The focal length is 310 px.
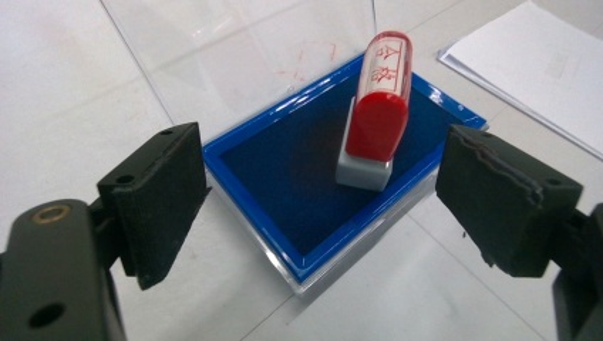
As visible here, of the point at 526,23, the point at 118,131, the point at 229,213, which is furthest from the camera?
the point at 526,23

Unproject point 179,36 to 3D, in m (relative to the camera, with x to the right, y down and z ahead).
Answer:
(-0.091, -0.101, 0.231)

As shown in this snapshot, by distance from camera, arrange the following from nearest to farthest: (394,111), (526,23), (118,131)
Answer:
(394,111) < (118,131) < (526,23)

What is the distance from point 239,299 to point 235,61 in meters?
0.16

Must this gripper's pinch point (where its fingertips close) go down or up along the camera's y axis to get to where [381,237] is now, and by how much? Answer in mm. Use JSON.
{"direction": "down", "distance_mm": 37}

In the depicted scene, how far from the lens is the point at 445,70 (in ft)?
0.70

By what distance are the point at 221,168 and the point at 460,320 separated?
0.415ft

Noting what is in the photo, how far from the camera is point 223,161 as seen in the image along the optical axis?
154 millimetres

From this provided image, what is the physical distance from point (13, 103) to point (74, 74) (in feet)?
0.13

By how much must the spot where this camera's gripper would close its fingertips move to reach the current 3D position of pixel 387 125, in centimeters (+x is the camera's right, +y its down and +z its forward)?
(2.6, -1.2, 0.4)

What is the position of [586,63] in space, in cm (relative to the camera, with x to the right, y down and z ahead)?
(20.0, -7.6, 21.5)

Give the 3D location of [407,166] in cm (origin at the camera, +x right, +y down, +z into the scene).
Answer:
(5.2, -0.2, 15.3)

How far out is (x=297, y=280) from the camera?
4.85 inches

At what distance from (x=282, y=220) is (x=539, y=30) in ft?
0.82

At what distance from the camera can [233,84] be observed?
204 mm

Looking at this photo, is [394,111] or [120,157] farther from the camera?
[120,157]

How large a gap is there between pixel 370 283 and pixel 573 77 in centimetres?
20.3

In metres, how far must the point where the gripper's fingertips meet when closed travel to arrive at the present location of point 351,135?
0.02

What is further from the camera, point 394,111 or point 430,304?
point 430,304

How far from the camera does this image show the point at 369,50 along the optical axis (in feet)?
0.40

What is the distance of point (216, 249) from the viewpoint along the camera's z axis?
14.6 cm

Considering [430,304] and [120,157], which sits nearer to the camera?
[430,304]

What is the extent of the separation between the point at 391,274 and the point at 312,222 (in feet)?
0.14

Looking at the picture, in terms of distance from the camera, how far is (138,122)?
186mm

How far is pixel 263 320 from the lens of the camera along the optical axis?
0.13 metres

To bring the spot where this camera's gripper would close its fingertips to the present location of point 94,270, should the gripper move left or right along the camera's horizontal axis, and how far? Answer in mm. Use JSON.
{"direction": "left", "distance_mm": 41}

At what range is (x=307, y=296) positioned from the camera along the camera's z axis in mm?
134
